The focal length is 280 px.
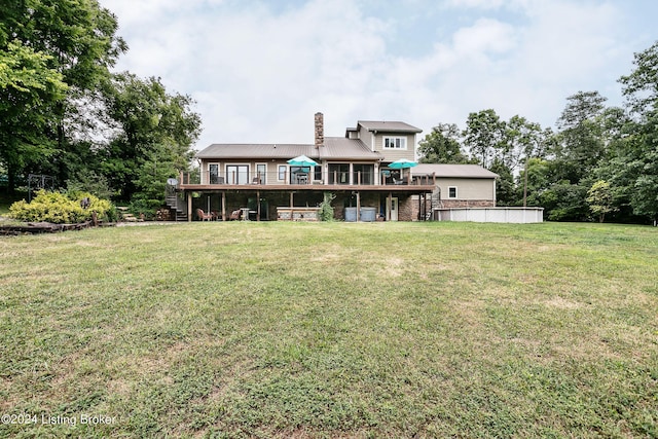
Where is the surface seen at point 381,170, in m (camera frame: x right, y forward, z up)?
(3.66, 19.38, 3.41)

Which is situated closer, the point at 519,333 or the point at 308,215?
the point at 519,333

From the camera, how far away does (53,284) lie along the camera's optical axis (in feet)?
12.4

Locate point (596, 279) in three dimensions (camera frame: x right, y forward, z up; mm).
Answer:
(3951, 4133, -880)

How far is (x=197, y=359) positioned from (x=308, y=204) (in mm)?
16484

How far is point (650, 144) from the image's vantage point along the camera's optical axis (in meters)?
15.5

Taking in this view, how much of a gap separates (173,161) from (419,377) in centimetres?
2141

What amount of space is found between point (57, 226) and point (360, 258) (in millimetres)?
9702

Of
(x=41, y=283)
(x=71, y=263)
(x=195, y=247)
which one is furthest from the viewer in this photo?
(x=195, y=247)

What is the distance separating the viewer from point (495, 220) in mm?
16016

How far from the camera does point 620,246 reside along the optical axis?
22.0 feet

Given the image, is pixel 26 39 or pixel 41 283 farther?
pixel 26 39

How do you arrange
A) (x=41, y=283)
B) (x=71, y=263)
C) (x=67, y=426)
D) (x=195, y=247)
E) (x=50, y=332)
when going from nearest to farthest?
(x=67, y=426)
(x=50, y=332)
(x=41, y=283)
(x=71, y=263)
(x=195, y=247)

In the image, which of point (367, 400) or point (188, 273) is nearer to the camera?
point (367, 400)

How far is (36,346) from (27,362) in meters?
0.24

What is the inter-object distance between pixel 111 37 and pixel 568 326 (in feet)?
89.1

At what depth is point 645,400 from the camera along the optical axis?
71.4 inches

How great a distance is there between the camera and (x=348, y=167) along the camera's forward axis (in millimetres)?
18422

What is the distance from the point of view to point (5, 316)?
2.87 metres

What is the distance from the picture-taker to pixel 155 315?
2984mm

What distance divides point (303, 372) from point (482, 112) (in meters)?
38.4

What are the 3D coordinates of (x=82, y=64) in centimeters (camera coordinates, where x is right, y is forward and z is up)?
(-1292, 1470, 815)

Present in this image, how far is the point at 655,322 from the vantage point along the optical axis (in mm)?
2832
